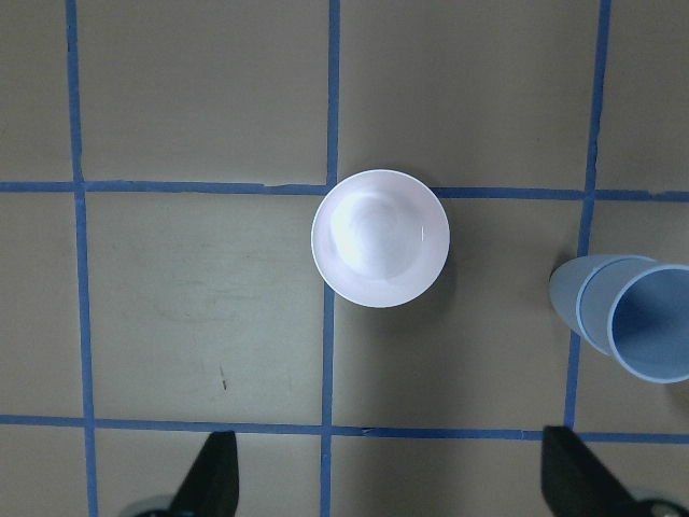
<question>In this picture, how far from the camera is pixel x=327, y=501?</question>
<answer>Pixel x=327, y=501 sits about 20.2 inches away.</answer>
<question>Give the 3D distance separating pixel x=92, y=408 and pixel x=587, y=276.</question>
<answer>My estimate is 19.0 inches.</answer>
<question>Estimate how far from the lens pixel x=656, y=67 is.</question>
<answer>Approximately 17.7 inches.</answer>
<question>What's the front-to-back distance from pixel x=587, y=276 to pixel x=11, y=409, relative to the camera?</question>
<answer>Pixel x=11, y=409 sits 4.3 inches further back.</answer>
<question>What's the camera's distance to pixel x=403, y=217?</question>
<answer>18.4 inches, roughly.</answer>
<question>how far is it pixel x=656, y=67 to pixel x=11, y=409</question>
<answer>About 27.8 inches.</answer>
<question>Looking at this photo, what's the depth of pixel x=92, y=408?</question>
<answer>Approximately 19.9 inches.</answer>
